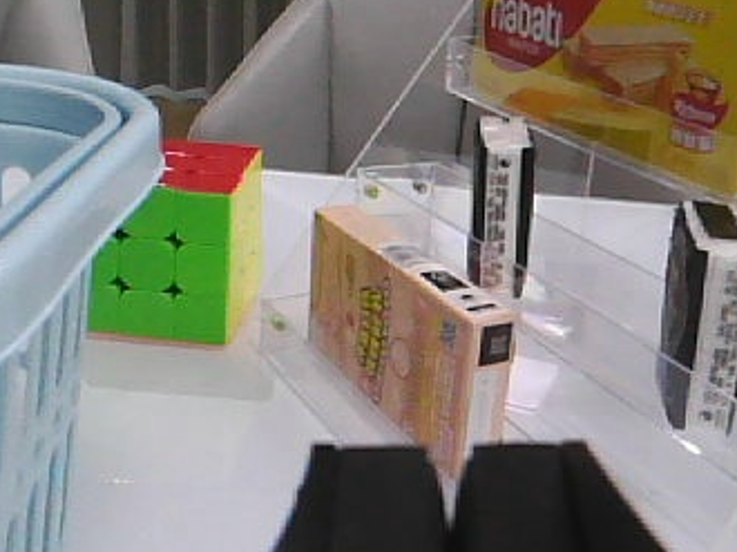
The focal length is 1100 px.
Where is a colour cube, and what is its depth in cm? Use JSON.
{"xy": [177, 276], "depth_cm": 59.1}
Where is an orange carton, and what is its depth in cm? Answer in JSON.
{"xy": [668, 54], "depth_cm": 46.3}
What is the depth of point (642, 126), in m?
0.487
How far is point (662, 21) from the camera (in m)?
0.464
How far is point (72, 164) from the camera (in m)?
0.301
